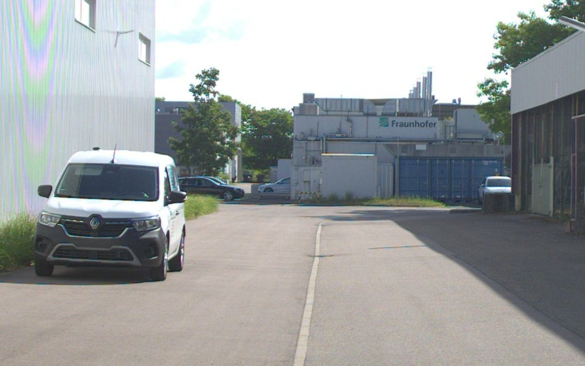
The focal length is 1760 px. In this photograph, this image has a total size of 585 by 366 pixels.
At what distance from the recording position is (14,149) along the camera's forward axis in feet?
123

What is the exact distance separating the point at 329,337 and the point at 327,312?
286 centimetres

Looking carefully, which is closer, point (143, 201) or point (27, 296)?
point (27, 296)

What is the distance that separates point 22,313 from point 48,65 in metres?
23.8

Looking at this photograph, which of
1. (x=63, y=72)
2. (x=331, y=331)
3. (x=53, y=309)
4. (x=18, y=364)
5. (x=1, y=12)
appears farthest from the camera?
(x=63, y=72)

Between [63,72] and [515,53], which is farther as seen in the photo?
[515,53]

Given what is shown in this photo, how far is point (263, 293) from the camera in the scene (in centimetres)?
2268

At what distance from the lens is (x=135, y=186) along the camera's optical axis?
2619 cm

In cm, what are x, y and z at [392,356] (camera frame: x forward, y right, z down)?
(1519, 86, 149)

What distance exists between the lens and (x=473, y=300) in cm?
2099

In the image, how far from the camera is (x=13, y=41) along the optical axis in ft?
123

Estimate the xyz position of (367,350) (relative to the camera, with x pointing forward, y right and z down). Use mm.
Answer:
(15751, 674, 1495)

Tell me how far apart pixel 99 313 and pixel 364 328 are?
2.90 metres

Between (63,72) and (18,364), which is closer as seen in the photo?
(18,364)

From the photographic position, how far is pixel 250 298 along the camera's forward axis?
2170 cm

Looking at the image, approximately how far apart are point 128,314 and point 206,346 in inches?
122

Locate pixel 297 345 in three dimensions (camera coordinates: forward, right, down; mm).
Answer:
(16383, 49, 1502)

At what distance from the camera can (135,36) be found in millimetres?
58835

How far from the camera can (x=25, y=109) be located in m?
38.9

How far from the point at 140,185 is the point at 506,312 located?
8340mm

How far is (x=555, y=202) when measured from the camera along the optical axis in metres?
62.7

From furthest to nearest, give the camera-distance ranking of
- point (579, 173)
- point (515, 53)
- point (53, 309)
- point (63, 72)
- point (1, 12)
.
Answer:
1. point (515, 53)
2. point (579, 173)
3. point (63, 72)
4. point (1, 12)
5. point (53, 309)

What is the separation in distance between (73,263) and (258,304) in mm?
4162
